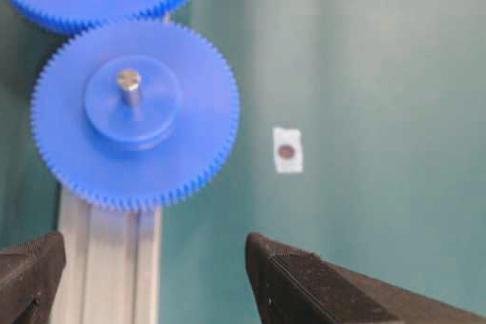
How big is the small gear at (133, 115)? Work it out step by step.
Actual size ≈ 12.1 cm
Opposite edges: (31, 115), (238, 115)
Size in pixels = 238 - 31 = 207 px
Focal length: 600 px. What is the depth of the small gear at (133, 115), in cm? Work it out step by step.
Distance from the camera = focal length · actual size / size in pixels = 600 · 12.1 / 207 = 35.1 cm
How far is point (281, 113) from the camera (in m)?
0.404
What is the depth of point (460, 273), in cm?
36.6
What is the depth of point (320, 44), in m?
0.422
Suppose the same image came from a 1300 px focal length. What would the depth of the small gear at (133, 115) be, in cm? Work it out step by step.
Distance from the camera = focal length · actual size / size in pixels = 1300 · 12.1 / 207 = 76.0 cm
